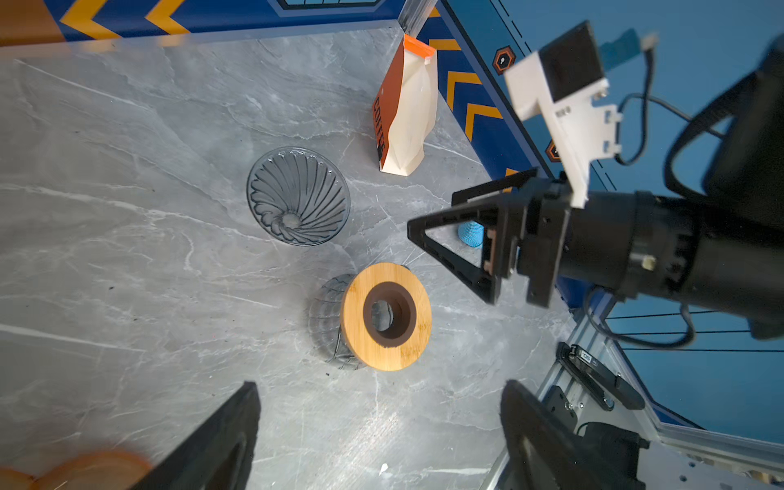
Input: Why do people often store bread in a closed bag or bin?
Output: Keeping it closed in slows it from drying out and going stale.
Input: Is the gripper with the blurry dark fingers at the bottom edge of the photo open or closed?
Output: That gripper is open.
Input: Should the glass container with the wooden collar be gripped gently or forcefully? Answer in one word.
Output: Gently
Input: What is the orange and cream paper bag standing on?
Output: The paper bag is standing on a grey marble-patterned surface.
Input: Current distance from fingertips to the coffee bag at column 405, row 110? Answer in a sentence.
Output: The separation between the fingertips and the coffee bag at column 405, row 110 measures 37.6 cm.
